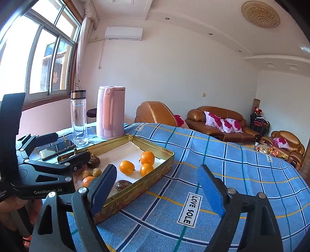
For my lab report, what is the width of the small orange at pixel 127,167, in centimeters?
3.9
